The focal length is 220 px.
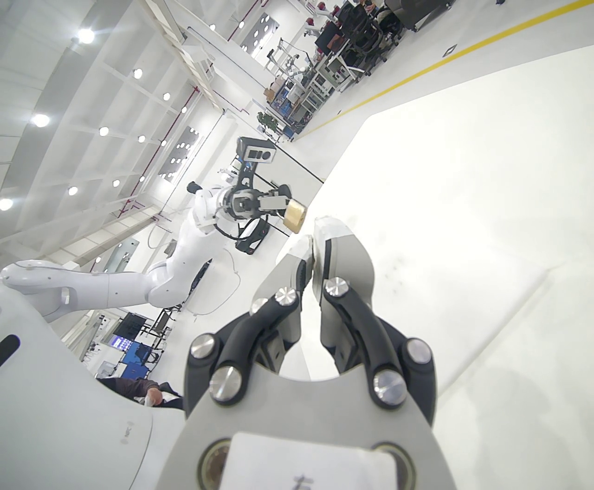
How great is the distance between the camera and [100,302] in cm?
51.0

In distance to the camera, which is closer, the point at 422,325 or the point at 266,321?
the point at 266,321

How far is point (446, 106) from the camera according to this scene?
420 millimetres

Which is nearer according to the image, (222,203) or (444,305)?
(444,305)

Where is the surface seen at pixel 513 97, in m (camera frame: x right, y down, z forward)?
(0.306, -0.197, 0.297)

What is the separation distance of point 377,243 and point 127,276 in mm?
622

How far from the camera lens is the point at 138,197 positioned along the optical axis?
5.717 m

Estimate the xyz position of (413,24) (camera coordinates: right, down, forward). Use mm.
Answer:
(1791, -3356, 3332)

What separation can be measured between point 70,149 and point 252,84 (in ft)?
12.459

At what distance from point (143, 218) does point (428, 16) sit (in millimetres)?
7372

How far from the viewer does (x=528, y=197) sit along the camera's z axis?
22.0 cm

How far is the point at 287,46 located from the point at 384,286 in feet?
24.682

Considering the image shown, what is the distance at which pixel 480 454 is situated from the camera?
0.153m

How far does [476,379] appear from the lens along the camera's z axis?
0.183 metres

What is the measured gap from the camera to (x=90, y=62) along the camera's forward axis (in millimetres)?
2879

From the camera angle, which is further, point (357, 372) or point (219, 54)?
point (219, 54)

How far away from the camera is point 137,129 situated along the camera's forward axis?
4.835m

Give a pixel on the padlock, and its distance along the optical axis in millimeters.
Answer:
(294, 215), 332 millimeters
